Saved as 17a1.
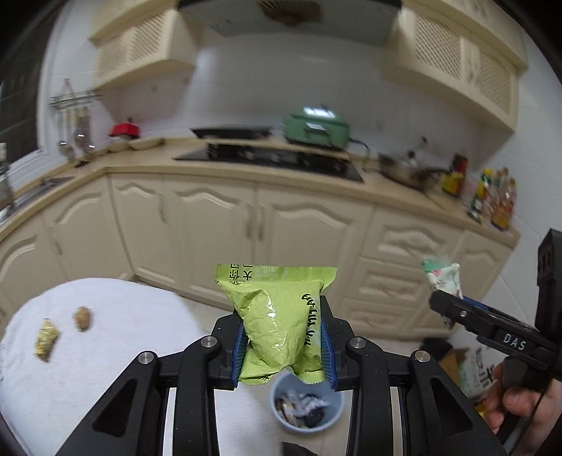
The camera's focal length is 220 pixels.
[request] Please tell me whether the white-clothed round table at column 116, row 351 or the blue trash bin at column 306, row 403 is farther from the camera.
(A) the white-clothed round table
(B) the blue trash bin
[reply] (B)
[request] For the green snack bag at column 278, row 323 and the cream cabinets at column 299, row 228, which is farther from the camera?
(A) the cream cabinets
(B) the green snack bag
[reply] (A)
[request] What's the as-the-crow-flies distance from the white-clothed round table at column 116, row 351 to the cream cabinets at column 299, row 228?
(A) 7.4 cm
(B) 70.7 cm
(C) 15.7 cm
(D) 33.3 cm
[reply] (B)
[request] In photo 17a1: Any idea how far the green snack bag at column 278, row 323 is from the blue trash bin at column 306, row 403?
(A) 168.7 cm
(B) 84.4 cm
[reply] (B)
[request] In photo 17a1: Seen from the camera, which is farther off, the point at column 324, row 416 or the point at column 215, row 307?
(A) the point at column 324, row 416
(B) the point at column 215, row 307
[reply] (B)
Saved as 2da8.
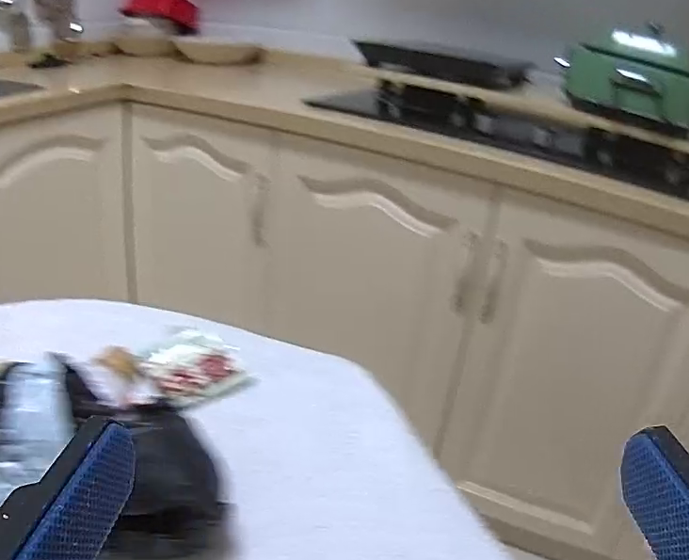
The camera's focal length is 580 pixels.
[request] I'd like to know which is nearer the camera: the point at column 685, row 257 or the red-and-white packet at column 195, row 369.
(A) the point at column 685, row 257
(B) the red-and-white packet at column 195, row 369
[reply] (B)
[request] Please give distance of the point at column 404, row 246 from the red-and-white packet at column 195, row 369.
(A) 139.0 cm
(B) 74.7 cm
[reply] (B)
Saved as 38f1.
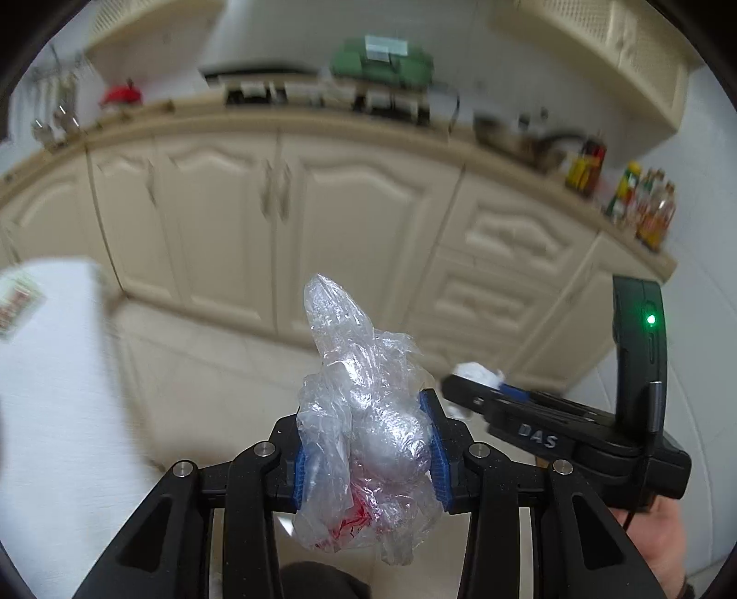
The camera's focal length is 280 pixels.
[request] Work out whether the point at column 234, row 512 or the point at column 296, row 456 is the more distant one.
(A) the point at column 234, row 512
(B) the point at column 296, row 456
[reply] (B)
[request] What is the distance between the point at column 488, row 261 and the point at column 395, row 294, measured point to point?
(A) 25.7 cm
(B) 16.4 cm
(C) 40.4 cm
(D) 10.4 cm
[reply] (A)
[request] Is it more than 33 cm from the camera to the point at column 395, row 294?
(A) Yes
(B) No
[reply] (A)
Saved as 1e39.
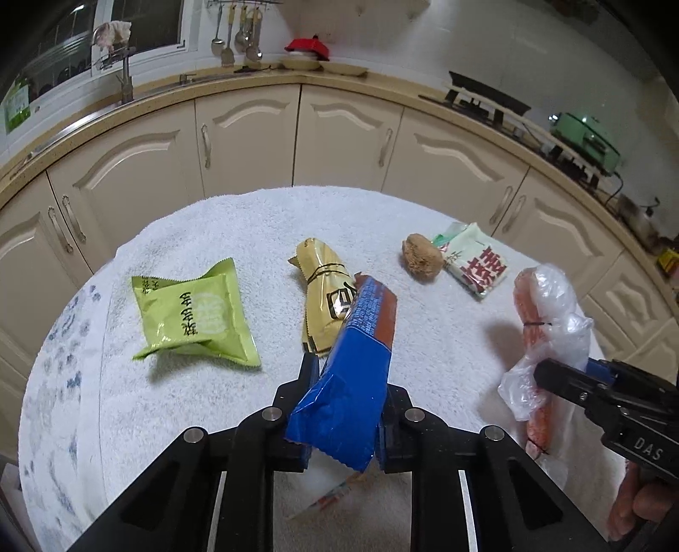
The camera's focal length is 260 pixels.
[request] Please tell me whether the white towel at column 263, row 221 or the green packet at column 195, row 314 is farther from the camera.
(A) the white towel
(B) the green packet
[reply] (A)
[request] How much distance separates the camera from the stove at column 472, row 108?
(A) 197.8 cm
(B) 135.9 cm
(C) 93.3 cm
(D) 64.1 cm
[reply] (D)
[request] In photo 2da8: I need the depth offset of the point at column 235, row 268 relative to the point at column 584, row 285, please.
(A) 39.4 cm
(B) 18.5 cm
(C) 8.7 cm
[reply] (A)
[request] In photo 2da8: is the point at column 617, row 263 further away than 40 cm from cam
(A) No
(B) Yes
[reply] (B)
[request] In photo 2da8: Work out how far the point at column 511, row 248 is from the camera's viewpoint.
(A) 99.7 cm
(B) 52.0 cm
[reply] (A)
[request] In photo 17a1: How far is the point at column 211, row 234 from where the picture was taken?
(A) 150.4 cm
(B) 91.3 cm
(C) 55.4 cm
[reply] (B)
